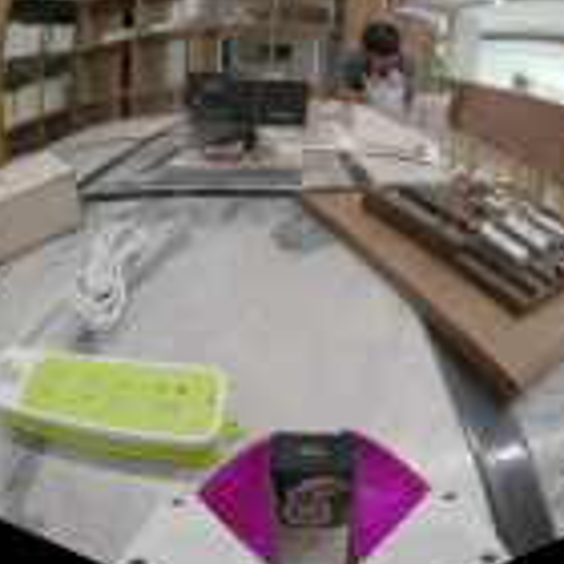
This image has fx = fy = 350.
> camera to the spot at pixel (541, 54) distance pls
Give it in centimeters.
390.0
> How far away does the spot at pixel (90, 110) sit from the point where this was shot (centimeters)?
264.8
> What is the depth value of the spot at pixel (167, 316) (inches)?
12.3
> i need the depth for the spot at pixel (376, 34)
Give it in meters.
1.454
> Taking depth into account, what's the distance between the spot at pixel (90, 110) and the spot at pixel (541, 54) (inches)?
276.8
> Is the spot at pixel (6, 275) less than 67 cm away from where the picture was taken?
Yes
